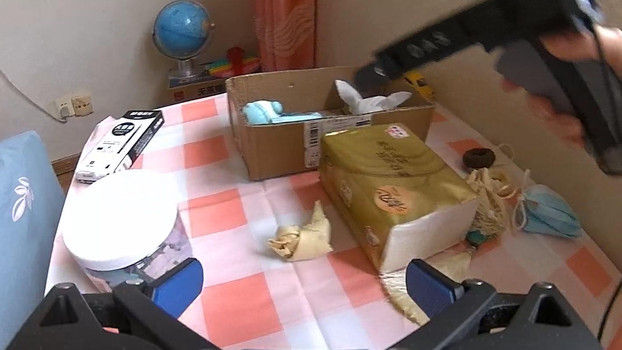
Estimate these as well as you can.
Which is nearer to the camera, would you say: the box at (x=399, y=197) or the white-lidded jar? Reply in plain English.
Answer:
Comparing the box at (x=399, y=197) and the white-lidded jar, the smaller distance from the camera belongs to the white-lidded jar.
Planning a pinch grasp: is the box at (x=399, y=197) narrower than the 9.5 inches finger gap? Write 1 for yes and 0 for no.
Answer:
1
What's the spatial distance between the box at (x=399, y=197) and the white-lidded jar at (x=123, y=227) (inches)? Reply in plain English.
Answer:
The Euclidean distance from the box at (x=399, y=197) to the white-lidded jar at (x=123, y=227) measures 8.3 inches.
